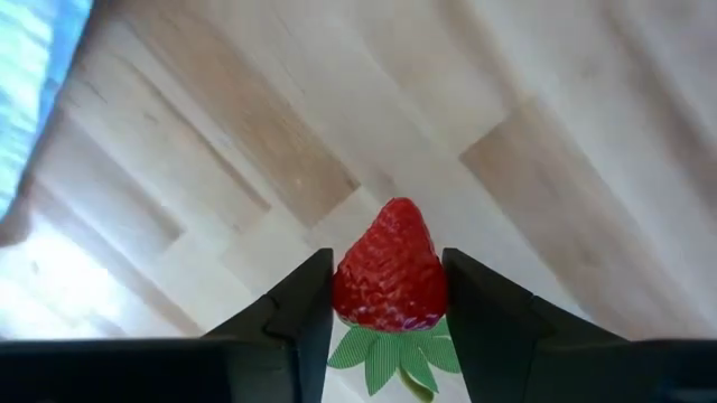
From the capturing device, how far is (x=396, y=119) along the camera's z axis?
170 millimetres

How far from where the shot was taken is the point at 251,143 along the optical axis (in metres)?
0.179

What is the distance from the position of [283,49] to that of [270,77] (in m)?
0.014

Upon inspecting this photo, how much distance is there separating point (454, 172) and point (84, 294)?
0.225 metres

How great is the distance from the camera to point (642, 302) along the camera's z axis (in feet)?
0.615

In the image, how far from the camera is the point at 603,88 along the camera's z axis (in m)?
0.158

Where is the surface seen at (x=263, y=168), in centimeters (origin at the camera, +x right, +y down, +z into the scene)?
(-4.9, -1.9, 18.3)

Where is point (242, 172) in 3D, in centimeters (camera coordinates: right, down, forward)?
(-6.1, -1.7, 18.5)

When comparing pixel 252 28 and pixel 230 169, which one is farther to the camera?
pixel 230 169

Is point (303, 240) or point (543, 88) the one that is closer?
point (543, 88)

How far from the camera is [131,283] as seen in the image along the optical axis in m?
0.210

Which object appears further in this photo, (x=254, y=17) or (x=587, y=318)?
(x=587, y=318)

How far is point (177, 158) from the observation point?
185 millimetres

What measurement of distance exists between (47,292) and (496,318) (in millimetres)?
261

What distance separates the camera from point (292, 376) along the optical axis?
6.0 cm

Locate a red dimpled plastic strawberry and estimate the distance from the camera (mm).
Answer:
(390, 272), 89 mm

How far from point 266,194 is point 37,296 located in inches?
6.36

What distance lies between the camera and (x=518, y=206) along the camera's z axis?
0.178 metres
